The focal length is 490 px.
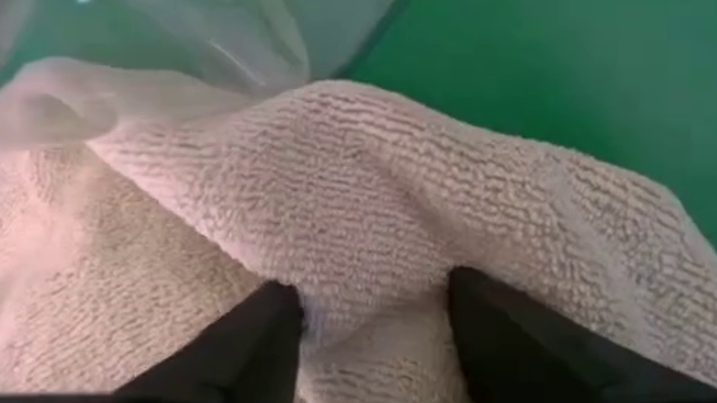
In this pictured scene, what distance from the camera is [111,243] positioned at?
129mm

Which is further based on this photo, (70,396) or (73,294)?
(73,294)

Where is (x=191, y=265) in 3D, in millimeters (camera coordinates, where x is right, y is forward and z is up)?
(-43, 124, -17)

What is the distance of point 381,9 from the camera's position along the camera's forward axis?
5.53 inches

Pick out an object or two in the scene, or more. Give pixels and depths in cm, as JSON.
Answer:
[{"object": "pale olive towel", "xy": [451, 203], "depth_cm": 10.3}]

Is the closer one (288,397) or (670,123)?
(288,397)

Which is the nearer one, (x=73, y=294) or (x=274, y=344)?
(x=274, y=344)

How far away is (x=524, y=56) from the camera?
13.0cm

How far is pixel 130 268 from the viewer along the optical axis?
4.93 inches

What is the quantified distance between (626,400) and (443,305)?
5.3 centimetres

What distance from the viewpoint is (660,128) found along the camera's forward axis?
0.123 metres

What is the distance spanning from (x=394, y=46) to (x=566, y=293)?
8.1 centimetres

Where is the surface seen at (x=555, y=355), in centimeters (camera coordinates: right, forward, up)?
(2.7, 6.8, -2.1)

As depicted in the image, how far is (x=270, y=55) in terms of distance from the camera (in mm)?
153

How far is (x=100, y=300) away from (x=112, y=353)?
0.56 inches

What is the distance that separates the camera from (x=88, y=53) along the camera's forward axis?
17.4 centimetres

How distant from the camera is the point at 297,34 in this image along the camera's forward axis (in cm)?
14.9
